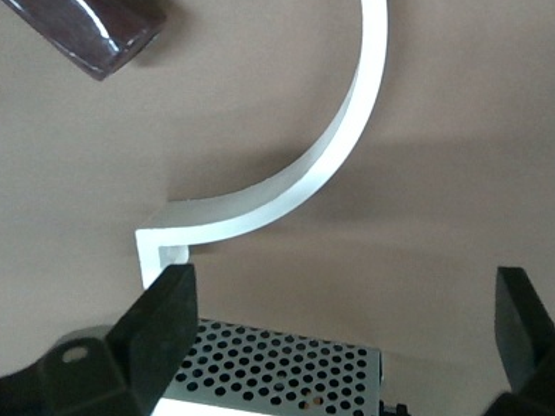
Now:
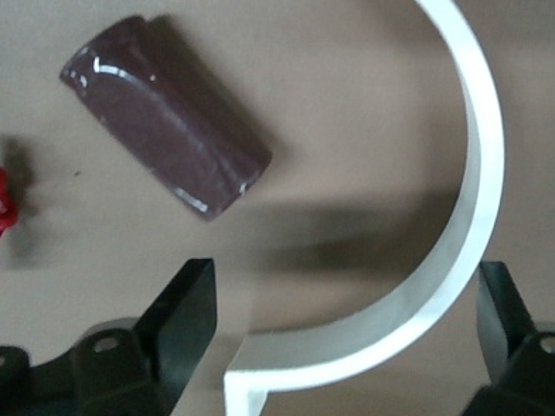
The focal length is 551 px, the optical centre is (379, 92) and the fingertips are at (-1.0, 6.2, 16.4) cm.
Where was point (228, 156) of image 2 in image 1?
[112, 12]
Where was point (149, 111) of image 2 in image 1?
out of view
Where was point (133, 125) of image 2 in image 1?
out of view
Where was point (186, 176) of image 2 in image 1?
[71, 33]
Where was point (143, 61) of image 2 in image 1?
out of view
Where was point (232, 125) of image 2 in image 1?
out of view
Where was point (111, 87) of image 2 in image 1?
out of view
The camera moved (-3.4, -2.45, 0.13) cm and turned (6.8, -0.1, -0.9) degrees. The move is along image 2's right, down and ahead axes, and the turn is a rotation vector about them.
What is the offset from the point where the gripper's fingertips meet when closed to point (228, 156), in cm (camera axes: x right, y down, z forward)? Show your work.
Same point in image 1: (112, 12)
Lens distortion: small
Corrected for the turn = (112, 12) rotated by (-6.8, 0.1, 0.9) degrees = (117, 74)
Shift in x = 117 − 228 = -111 px
Pixels from centre = 117 − 379 = -262 px
Depth = (focal length × move right − pixels from centre × move ahead) ÷ shift = (551 × (-3.4) − (-262) × 0.13) ÷ (-111) = (-1873.4 − (-34.06)) ÷ (-111) = -1839.34 ÷ (-111) = 16.6 cm
Right of the camera = (x − centre x) × depth ÷ focal length = (228 − 379) × 16.6 ÷ 551 = -4.5 cm
Down from the camera = (y − centre y) × depth ÷ focal length = (156 − 92) × 16.6 ÷ 551 = 1.9 cm
Offset = (right, down, depth) − fingertips = (-4.5, 1.9, 16.6) − (-1.0, 6.2, 16.4) = (-3.5, -4.3, 0.2) cm
Between the fingers? no
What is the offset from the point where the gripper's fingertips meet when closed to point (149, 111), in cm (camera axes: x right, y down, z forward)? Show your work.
Same point in image 1: out of view, so can't triangulate
Estimated depth ≈ 15.7 cm
Right of the camera = (x − centre x) × depth ÷ focal length = (149 − 379) × 15.7 ÷ 551 = -6.6 cm
Down from the camera = (y − centre y) × depth ÷ focal length = (111 − 92) × 15.7 ÷ 551 = 0.5 cm
Offset = (right, down, depth) − fingertips = (-6.6, 0.5, 15.7) − (-1.0, 6.2, 16.4) = (-5.6, -5.7, -0.7) cm
Between the fingers? no
